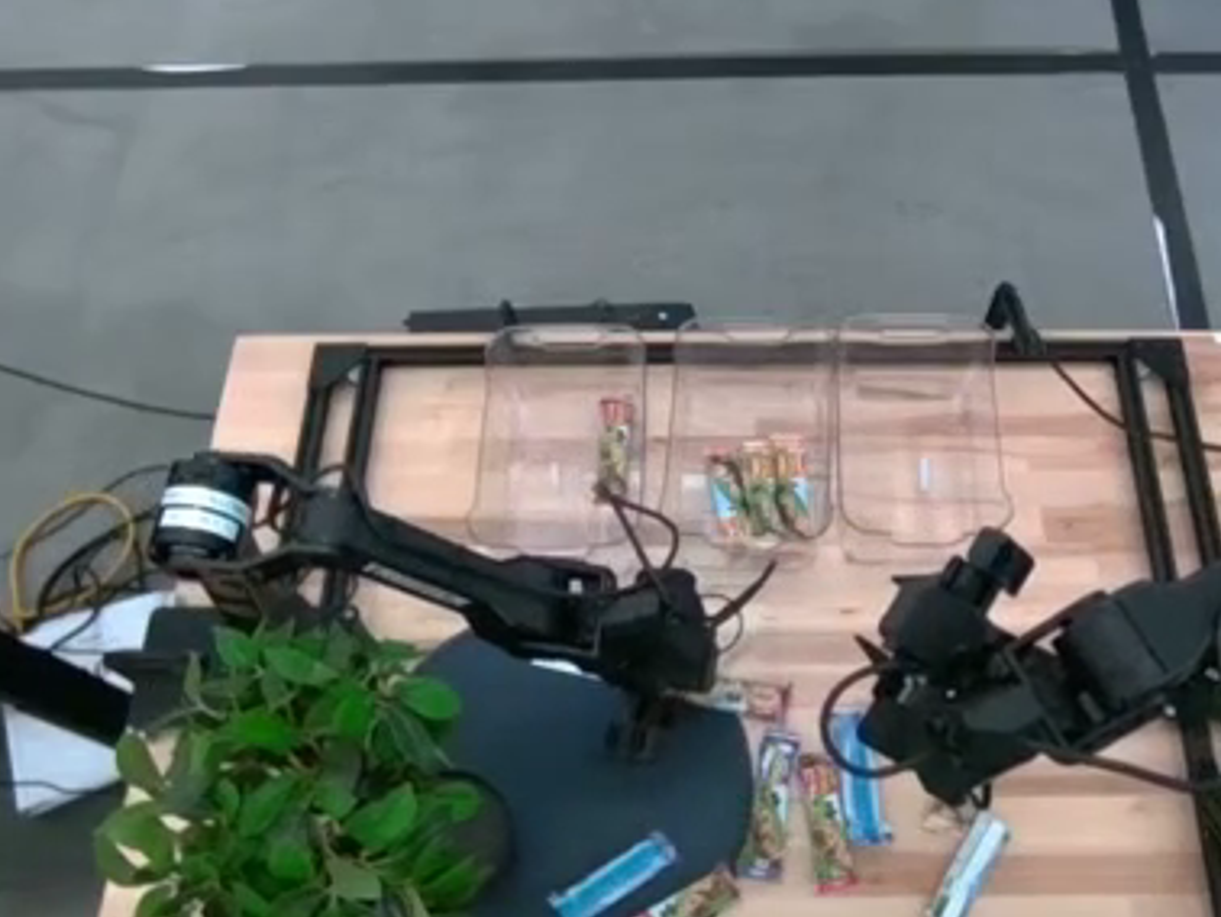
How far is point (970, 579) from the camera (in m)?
0.75
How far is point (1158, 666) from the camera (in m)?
0.60
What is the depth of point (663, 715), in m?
0.95
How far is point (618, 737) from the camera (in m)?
0.93
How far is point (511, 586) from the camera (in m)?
0.80
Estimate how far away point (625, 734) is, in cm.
92.9
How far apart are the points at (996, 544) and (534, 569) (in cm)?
35.6
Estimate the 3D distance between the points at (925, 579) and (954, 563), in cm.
3.5
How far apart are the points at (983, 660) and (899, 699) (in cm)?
8.5
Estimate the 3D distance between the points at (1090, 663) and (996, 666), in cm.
9.0
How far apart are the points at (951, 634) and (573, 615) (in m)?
0.33
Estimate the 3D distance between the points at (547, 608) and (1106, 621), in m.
0.42
